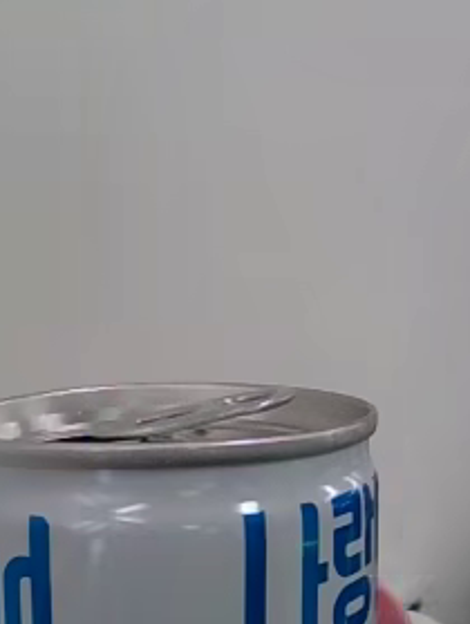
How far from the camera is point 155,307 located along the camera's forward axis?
21.92 inches

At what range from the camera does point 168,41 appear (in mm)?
516

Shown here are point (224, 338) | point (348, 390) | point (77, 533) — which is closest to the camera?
point (77, 533)

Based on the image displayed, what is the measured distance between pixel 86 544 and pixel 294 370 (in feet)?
1.902

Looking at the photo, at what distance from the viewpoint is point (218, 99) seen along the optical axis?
547mm

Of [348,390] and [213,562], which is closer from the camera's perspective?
[213,562]

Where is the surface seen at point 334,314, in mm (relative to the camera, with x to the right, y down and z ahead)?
(73, 4, 668)

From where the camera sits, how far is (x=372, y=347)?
0.709 meters

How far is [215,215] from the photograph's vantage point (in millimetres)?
569

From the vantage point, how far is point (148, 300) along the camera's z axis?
0.553m

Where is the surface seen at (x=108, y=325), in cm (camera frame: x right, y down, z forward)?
(-7.7, 0.9, 53.7)

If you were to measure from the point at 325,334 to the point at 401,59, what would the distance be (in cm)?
19.2

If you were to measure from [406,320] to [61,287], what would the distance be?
321 millimetres

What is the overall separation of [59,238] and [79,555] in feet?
1.419

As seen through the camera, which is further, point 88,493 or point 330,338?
point 330,338

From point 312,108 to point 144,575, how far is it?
539 mm

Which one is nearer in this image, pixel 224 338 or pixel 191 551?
pixel 191 551

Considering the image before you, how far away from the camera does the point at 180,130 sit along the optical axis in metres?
0.536

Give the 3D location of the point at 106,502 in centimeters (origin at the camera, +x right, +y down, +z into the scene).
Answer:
(-1.2, 1.8, 8.1)

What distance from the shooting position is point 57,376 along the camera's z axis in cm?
52.2

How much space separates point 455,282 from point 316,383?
6.25 inches

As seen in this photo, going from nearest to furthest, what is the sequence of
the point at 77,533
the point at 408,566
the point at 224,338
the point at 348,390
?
1. the point at 77,533
2. the point at 224,338
3. the point at 348,390
4. the point at 408,566

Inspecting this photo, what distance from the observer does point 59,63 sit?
0.478m
